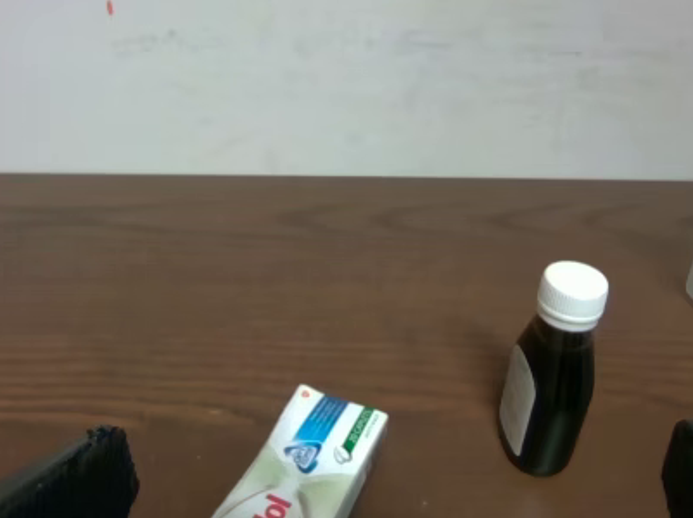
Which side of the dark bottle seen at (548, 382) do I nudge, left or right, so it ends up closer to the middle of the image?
Right.

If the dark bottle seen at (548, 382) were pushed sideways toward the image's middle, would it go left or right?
Left.

